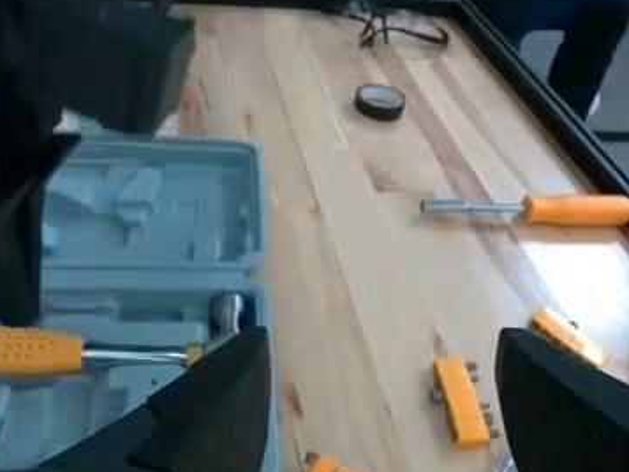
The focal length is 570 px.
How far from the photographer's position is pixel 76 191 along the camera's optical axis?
0.37 meters

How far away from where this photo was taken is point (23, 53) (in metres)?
0.18

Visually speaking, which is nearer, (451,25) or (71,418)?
(71,418)

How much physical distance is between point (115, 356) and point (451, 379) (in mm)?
174

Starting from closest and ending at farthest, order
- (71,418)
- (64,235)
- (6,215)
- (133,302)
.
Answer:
(6,215), (71,418), (133,302), (64,235)

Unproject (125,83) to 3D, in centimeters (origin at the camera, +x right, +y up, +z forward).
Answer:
(-5.7, 4.6, 18.0)

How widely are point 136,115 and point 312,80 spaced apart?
1.245 feet

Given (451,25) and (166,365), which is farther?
(451,25)

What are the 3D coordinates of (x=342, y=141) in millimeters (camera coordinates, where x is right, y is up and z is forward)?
(24, 77, 476)

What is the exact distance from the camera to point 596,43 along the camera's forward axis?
4.644ft

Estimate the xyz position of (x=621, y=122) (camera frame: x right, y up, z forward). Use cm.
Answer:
(121.9, 45.2, 222.2)

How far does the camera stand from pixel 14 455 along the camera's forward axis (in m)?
0.25

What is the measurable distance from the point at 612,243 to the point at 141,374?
34.8 cm

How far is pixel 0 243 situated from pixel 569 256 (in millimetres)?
359

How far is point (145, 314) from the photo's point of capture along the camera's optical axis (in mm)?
311

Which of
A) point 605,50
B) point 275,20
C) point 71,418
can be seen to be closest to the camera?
point 71,418

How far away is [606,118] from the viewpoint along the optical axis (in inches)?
87.38

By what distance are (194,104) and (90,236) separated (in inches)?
7.00

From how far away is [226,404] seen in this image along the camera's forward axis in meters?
0.07

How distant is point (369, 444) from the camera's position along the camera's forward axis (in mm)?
283

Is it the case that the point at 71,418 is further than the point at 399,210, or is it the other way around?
the point at 399,210

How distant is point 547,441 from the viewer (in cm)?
8.3

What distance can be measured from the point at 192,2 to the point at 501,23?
0.95 meters
